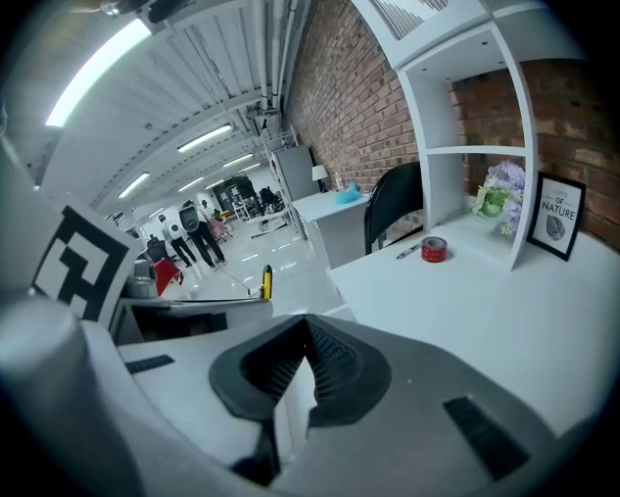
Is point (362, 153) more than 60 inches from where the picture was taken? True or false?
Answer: False.
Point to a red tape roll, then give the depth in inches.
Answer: (434, 250), 11.2 inches
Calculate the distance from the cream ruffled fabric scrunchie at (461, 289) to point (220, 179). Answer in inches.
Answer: I can't answer that: there isn't a cream ruffled fabric scrunchie in the photo.
